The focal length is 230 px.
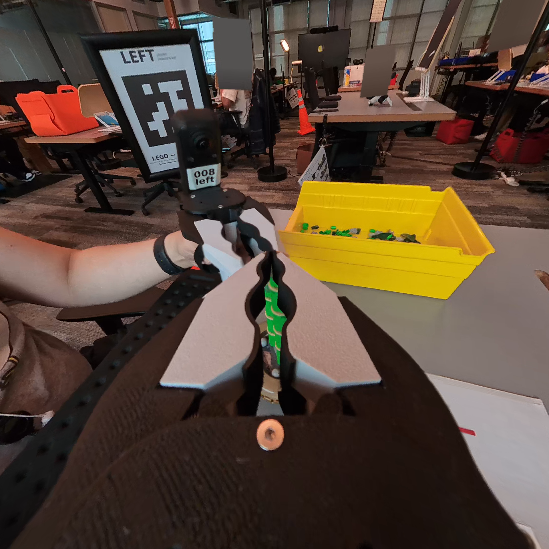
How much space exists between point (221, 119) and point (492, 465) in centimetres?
348.4

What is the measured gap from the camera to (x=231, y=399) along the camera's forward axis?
72mm

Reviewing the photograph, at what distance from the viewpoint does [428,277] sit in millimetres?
337

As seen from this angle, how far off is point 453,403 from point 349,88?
12.870 ft

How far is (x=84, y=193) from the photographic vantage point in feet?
9.21

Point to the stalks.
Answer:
[273,306]

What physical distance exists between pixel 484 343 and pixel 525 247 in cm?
29.2

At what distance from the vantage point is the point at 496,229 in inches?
19.46

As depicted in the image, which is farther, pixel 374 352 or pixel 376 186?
pixel 376 186

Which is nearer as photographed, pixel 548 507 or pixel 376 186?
pixel 548 507

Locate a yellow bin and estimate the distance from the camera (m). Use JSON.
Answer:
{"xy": [371, 267], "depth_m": 0.353}

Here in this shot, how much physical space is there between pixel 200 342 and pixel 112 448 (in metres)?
0.03

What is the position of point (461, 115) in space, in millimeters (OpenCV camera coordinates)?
(3084, -2621, 3807)

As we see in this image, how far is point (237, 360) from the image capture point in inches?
2.78

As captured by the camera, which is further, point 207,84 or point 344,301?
point 207,84

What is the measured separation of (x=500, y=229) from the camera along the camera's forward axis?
0.49 m

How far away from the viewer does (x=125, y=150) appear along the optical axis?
3.96 metres

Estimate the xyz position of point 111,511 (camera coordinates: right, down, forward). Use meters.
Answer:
(-0.029, 0.041, 0.040)

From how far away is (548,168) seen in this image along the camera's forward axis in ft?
8.33
